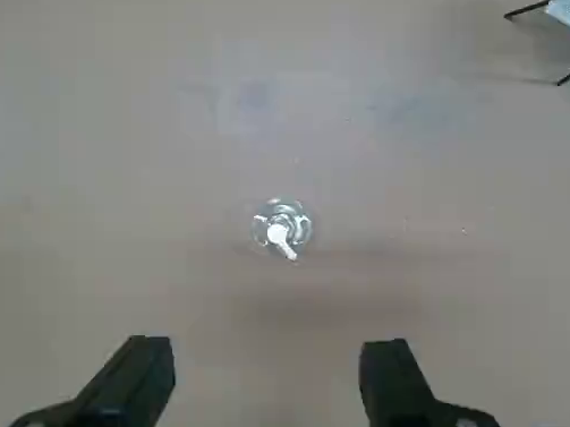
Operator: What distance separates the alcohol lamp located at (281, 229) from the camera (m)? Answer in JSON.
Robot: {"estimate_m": 0.515}
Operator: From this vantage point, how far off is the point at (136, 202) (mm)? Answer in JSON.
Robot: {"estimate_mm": 618}
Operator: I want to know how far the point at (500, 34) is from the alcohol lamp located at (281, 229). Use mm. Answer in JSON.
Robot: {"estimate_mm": 390}
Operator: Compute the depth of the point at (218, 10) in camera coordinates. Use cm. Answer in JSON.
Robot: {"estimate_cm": 58.4}
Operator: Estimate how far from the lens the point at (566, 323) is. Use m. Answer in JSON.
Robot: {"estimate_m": 0.605}
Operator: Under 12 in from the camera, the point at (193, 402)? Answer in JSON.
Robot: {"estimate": false}
